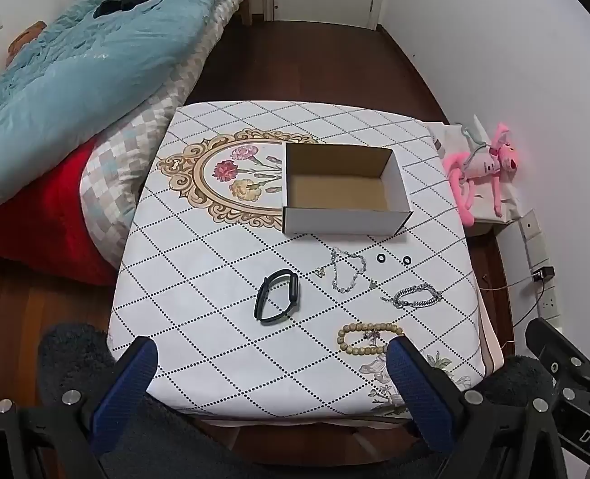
Query: Quick one: depth of the blue quilt at pixel <64, 85>, in inches? Return JSON.
Result: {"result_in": 13.3}
Query: Is the empty white cardboard box at pixel <343, 221> less than 20 in away from where the picture was taken? Return JSON.
Result: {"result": true}
Query: Does the camera see the point at <132, 171> from a shorter distance than the point at <326, 274>? Return JSON.
Result: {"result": false}
